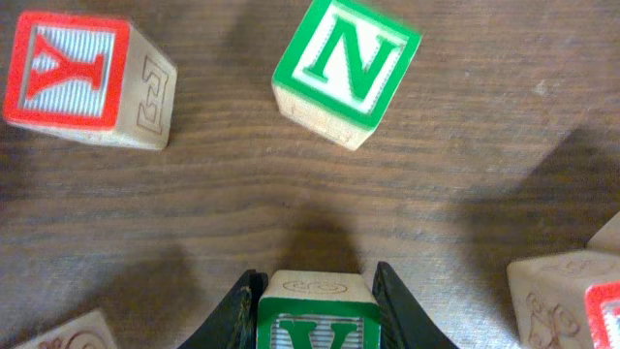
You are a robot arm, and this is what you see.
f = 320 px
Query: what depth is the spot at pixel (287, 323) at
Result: I'd estimate 7.3 cm.
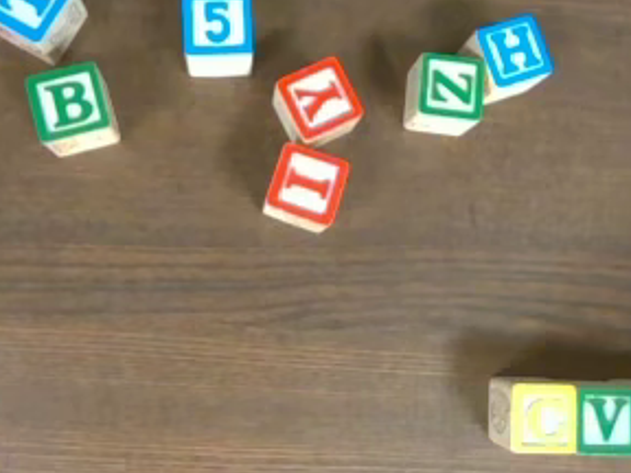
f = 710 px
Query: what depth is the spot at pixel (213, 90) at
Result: I'd estimate 34.3 cm.
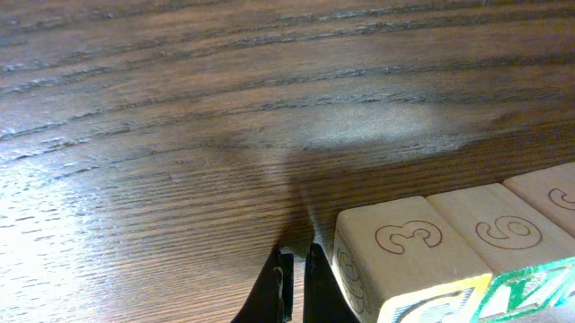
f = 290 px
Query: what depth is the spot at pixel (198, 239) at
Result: I'd estimate 8.4 cm.
